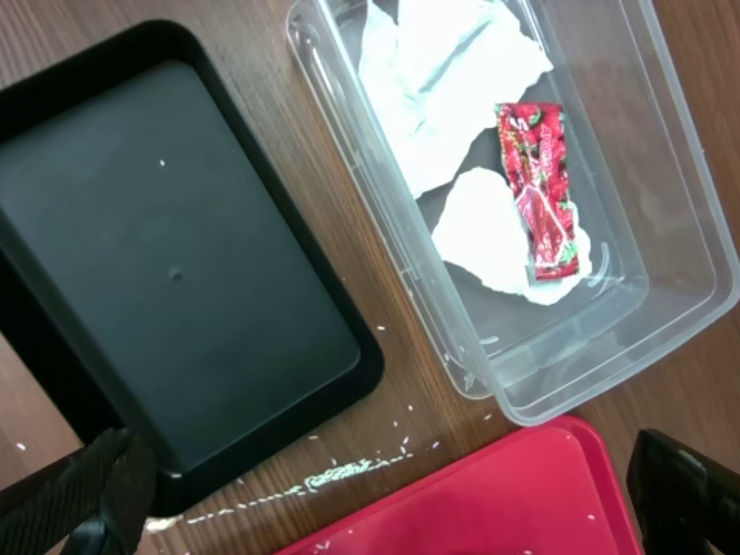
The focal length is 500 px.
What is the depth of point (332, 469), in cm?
37.8
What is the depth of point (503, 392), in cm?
29.6
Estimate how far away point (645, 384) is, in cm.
43.7
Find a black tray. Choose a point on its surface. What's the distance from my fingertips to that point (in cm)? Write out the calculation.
Where the fingertips would meet: pixel (386, 455), depth: about 9.5 cm
Black tray: pixel (90, 190), depth: about 32.8 cm
Ahead = object depth - fingertip depth = 32.8 - 9.5 = 23.3 cm
Right of the fingertips: about -19.8 cm
Down from the fingertips: about -9.2 cm
Total distance = sqrt(ahead^2 + right^2 + down^2) = sqrt(23.3^2 + (-19.8)^2 + (-9.2)^2) = 31.9 cm
